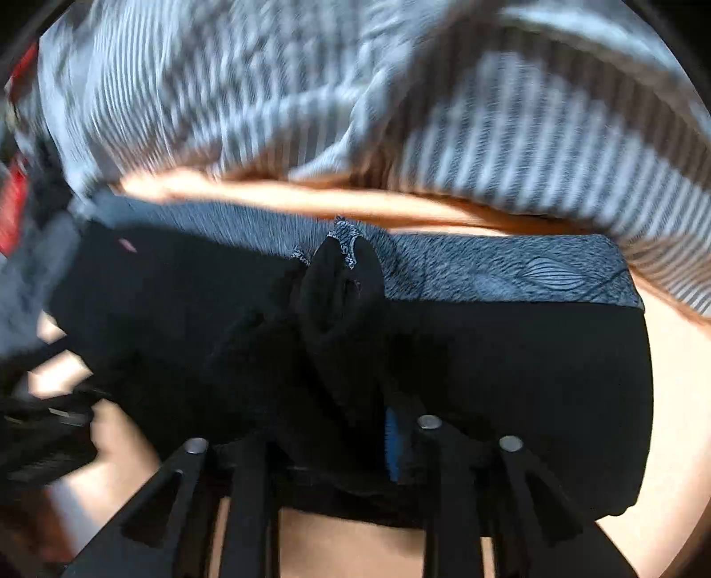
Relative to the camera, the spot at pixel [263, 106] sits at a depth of 6 inches.
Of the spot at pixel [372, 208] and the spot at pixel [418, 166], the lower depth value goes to the spot at pixel [418, 166].
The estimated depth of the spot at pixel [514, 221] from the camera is 7 inches.
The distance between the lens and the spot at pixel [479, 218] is 7 inches.
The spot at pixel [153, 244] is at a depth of 8 inches.
